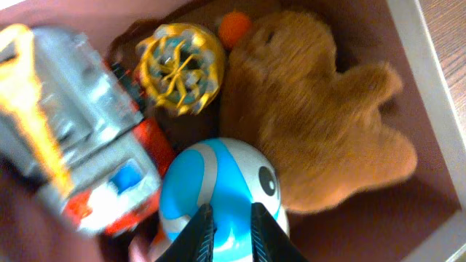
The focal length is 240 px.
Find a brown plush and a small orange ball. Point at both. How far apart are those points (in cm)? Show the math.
Brown plush: pixel (320, 131), depth ≈ 11.5 cm
Small orange ball: pixel (233, 28), depth ≈ 14.9 cm
Difference in the image plane ≈ 7.8 cm
Depth difference = 14.9 - 11.5 = 3.4 cm
Straight-line distance = sqrt(difference in the image plane^2 + depth difference^2) = sqrt(7.8^2 + 3.4^2) = 8.5 cm
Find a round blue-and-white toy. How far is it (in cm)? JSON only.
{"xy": [218, 183], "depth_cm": 9.8}
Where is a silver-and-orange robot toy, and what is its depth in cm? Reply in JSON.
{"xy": [80, 145], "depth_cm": 9.4}
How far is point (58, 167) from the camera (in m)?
0.09
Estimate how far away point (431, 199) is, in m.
0.15
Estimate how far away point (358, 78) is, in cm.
11.2
